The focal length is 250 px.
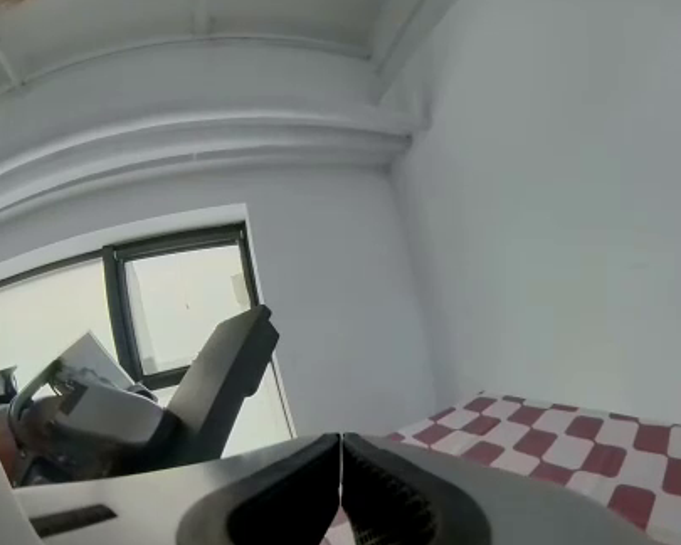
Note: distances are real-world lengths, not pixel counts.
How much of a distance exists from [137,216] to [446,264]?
1.865m

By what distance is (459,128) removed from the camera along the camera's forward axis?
4.059 feet

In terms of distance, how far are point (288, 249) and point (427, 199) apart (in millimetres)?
941

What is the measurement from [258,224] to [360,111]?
873 mm

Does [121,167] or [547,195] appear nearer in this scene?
[547,195]

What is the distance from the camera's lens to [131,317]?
52.83 inches

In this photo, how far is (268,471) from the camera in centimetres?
5.9

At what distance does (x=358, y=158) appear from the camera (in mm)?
1702

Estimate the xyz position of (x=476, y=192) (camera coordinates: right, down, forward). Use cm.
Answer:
(71.0, -43.2, 122.6)

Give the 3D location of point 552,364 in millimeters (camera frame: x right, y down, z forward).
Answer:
(975, 393, 906)

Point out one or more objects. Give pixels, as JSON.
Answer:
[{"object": "checked cloth", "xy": [606, 466]}, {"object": "grey chair", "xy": [212, 362]}, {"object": "window", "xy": [51, 322]}]

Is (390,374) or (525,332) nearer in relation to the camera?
(525,332)

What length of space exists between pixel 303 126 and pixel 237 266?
97.8 cm

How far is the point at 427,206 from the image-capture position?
62.40 inches

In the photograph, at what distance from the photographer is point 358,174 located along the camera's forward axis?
1.827 meters

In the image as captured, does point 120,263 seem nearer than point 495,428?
No

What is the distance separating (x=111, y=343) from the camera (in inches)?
49.52

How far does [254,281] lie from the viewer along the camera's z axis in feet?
5.354
